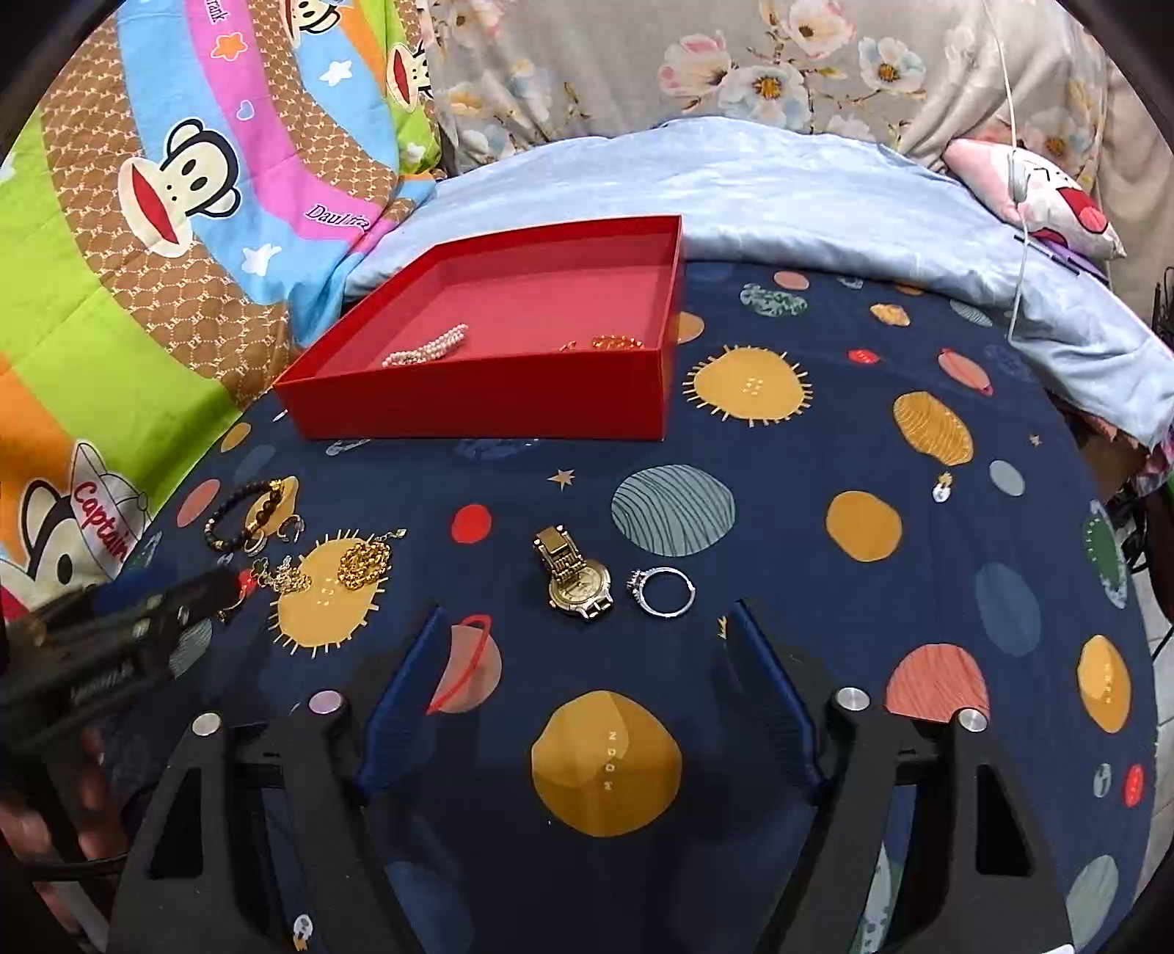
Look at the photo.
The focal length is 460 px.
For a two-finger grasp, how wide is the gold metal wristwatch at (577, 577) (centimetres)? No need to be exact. 2 centimetres.
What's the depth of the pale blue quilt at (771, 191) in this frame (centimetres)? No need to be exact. 45 centimetres.
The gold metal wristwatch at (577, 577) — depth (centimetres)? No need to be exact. 16 centimetres.
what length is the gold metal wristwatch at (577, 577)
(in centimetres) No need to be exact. 3 centimetres.
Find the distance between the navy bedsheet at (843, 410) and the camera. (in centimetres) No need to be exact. 21 centimetres.
